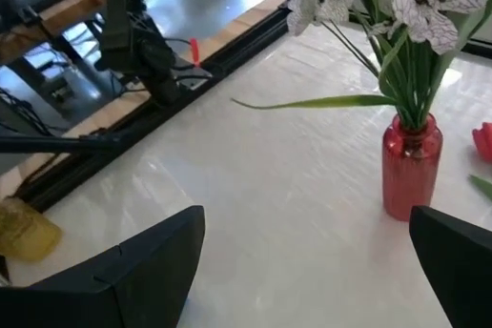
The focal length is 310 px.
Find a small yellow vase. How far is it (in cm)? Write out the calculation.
Location: (21, 235)
Endpoints: (12, 256), (25, 204)
Size in pixels = sqrt((25 - 12)^2 + (256 - 204)^2) = 54 px
True size: about 7.5 cm
Distance = focal length * true size / size in pixels = 310 * 7.5 / 54 = 43.1 cm
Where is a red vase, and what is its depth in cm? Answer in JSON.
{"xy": [411, 148], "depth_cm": 26.1}
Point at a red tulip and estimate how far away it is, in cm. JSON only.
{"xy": [491, 142], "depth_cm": 34.9}
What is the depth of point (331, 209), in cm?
38.3
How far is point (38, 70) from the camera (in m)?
2.42
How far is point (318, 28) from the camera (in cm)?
64.6
